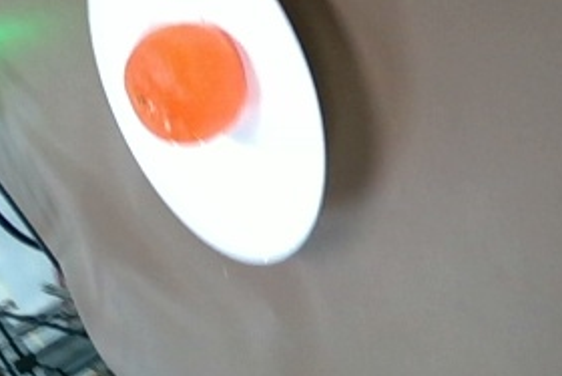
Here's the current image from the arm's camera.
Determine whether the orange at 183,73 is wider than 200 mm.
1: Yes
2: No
2
